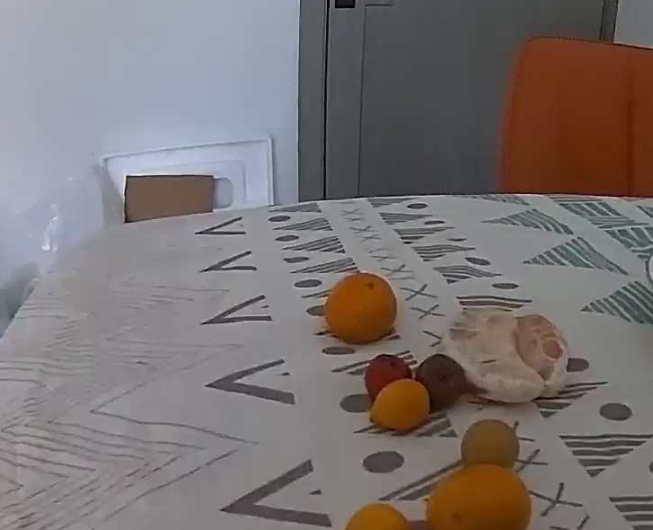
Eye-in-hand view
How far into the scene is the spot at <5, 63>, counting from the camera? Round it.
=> 161 centimetres.
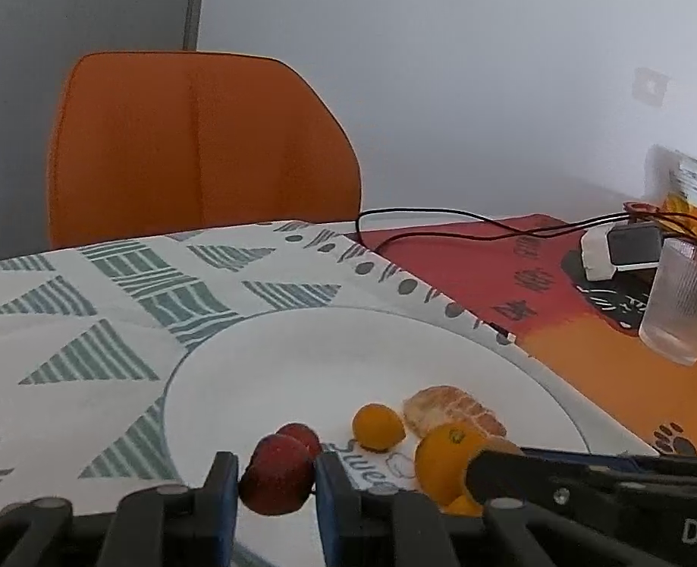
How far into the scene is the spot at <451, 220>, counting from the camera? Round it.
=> 73 centimetres.
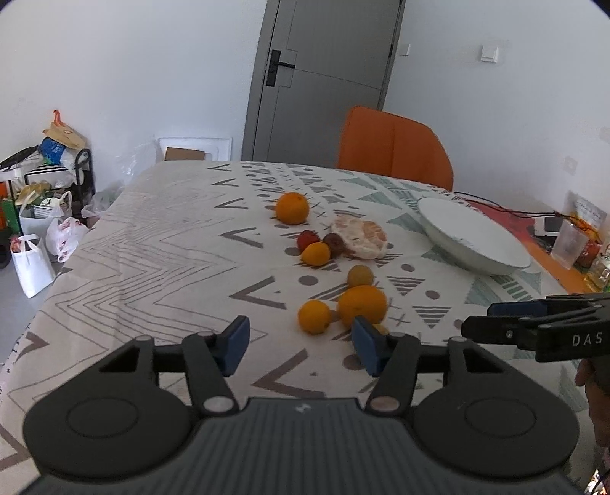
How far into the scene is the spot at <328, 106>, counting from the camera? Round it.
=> 162 centimetres.
